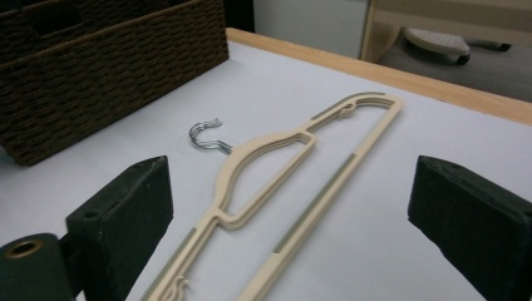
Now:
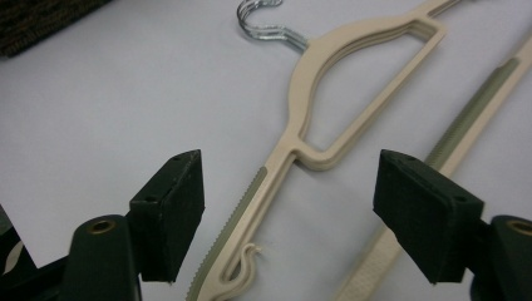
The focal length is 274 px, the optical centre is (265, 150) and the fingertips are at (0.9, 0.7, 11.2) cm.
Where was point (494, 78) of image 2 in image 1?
[342, 166]
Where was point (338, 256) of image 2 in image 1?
[241, 284]
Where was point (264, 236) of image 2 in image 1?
[193, 275]
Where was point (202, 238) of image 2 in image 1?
[149, 272]
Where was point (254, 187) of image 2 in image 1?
[187, 240]
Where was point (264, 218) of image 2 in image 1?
[193, 262]
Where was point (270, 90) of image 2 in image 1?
[206, 180]
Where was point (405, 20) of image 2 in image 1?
[293, 133]
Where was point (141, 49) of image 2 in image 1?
[122, 157]
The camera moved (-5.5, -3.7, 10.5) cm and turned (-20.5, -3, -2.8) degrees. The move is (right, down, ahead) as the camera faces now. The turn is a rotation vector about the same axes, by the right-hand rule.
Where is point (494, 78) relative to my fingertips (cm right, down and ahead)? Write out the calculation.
Same point in image 1: (342, 166)
Lens distortion: small
With the camera's turn undone = (342, 166) rotated by (20.5, 3, 2.8) degrees = (363, 69)
Parallax in x = 363 − 494 = -131 px
Pixels from centre = 363 − 265 = 98 px
Depth = (focal length × move right − pixels from centre × move ahead) ÷ parallax = (274 × (-5.5) − 98 × 10.5) ÷ (-131) = (-1507 − 1029) ÷ (-131) = -2536 ÷ (-131) = 19.4 cm
Right of the camera ≈ 16.5 cm
Down from the camera ≈ -5.1 cm
From the fingertips = (right, down, depth) − fingertips = (16.5, -5.1, 19.4) − (0.9, 0.7, 11.2) = (15.6, -5.8, 8.2) cm
Is that point where the fingertips would close? no
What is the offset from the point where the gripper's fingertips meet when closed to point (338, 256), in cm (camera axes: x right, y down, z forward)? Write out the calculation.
Same point in image 1: (241, 284)
Lens distortion: small
With the camera's turn undone = (241, 284) rotated by (20.5, 3, 2.8) degrees = (254, 176)
Parallax in x = 254 − 338 = -84 px
Pixels from centre = 254 − 265 = -11 px
Depth = (focal length × move right − pixels from centre × move ahead) ÷ parallax = (274 × (-5.5) − (-11) × 10.5) ÷ (-84) = (-1507 − (-115.5)) ÷ (-84) = -1391.5 ÷ (-84) = 16.6 cm
Right of the camera = (x − centre x) × depth ÷ focal length = (338 − 265) × 16.6 ÷ 274 = 4.4 cm
Down from the camera = (y − centre y) × depth ÷ focal length = (256 − 150) × 16.6 ÷ 274 = 6.4 cm
From the fingertips = (right, down, depth) − fingertips = (4.4, 6.4, 16.6) − (0.9, 0.7, 11.2) = (3.5, 5.7, 5.4) cm
Is that point where the fingertips would close? no
